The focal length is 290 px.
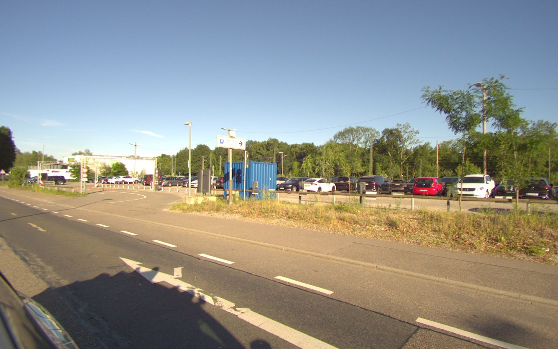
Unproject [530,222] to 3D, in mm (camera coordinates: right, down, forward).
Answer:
(5860, 1079, 6631)

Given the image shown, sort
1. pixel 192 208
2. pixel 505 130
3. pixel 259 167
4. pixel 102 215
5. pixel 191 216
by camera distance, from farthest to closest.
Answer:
pixel 259 167 > pixel 192 208 > pixel 102 215 > pixel 191 216 > pixel 505 130

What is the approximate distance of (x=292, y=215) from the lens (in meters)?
10.3

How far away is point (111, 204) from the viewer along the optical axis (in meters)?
17.5

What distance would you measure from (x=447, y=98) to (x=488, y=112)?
1450mm

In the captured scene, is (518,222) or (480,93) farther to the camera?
(480,93)

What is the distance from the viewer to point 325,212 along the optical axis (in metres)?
9.67

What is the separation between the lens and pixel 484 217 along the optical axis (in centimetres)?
741

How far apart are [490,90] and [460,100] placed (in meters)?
0.83

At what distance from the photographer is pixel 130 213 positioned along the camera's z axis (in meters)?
12.9

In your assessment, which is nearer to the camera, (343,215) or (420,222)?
(420,222)

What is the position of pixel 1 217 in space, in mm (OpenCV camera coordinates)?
(-10034, 1580, 10628)

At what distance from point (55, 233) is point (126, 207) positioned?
8346 millimetres

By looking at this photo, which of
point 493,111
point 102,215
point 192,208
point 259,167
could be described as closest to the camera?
point 493,111

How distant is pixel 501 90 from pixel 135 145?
64113mm

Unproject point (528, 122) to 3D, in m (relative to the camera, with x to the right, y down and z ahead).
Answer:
(6.27, -1.23, 7.16)

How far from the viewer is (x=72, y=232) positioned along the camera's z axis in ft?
25.3

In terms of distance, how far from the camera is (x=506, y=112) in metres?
8.22

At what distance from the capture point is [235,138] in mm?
13658

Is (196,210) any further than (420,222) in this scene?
Yes

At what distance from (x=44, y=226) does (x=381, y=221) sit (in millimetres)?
10069

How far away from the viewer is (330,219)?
917 cm

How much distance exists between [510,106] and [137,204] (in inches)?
702
